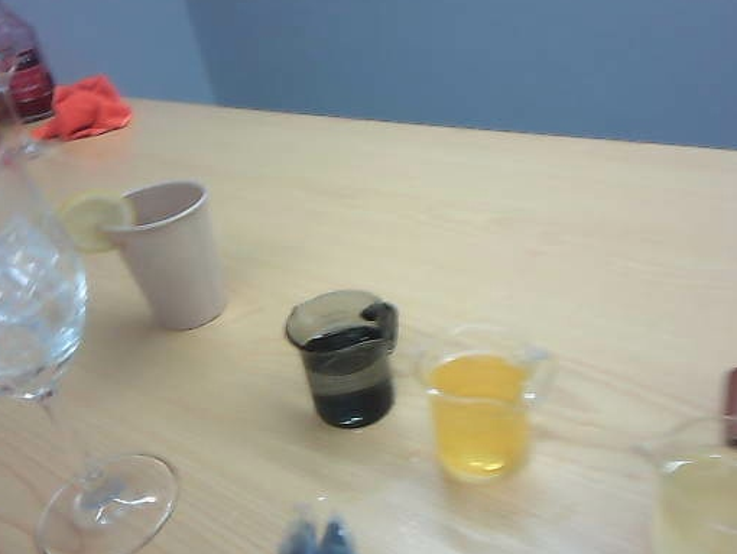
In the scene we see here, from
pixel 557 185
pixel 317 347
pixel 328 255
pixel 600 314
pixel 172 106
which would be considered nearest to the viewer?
pixel 317 347

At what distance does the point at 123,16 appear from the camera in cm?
226.9

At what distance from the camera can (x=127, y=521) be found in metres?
0.347

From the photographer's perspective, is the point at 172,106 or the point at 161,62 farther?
the point at 161,62

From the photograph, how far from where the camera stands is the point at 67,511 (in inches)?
14.19

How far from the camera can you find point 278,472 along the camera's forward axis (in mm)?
363

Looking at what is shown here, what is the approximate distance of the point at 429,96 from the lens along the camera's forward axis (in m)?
1.983

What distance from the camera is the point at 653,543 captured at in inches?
11.53

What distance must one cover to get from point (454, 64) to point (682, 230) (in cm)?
147.9

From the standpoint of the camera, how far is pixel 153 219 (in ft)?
1.630

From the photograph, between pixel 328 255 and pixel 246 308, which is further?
pixel 328 255

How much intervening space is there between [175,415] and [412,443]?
154 millimetres

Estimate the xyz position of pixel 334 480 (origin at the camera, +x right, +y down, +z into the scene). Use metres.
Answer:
(-0.018, 0.109, 0.352)

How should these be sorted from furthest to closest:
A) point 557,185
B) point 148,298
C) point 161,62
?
point 161,62, point 557,185, point 148,298

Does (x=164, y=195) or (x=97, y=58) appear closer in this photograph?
(x=164, y=195)

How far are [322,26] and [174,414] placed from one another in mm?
1910

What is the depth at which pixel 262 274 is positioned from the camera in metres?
0.549

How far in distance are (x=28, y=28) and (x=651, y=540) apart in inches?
43.01

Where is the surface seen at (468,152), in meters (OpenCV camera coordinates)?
(0.108, -0.133, 0.701)

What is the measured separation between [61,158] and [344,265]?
0.533 metres

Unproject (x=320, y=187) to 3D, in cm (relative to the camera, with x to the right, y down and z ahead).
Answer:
(-5.0, -9.3, 68.1)

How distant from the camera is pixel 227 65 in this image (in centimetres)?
250.2

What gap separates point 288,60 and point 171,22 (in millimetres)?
498
